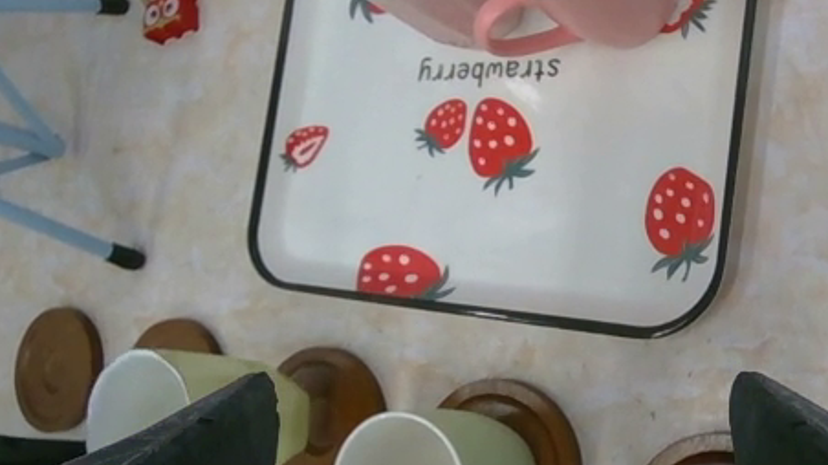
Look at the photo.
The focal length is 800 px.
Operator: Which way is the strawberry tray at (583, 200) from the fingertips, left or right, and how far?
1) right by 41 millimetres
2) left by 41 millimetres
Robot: 1)
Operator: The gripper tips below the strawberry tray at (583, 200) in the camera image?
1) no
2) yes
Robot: 2)
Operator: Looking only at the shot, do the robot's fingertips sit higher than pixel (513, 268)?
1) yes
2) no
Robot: 2)
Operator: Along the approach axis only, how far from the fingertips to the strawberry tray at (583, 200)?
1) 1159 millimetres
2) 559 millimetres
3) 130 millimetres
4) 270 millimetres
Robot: 4)
